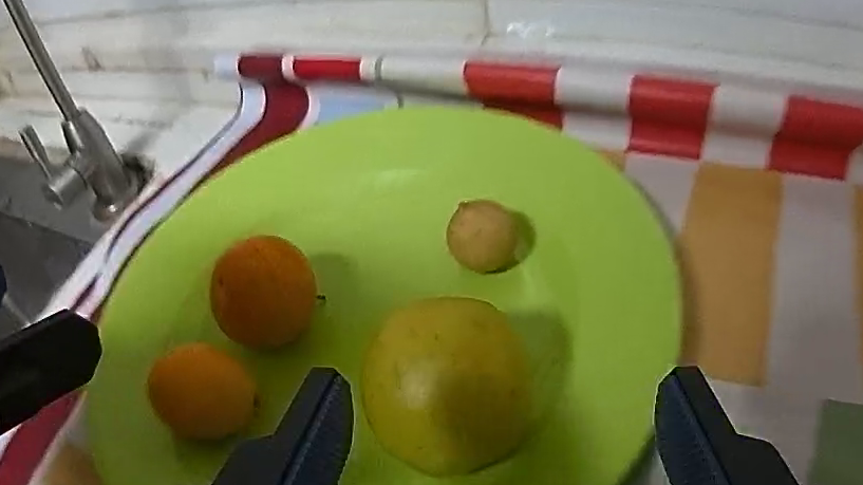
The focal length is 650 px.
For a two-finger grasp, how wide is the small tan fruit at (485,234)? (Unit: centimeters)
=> 2.6
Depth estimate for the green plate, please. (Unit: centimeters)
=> 27.8
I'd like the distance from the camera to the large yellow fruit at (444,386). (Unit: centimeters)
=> 16.3
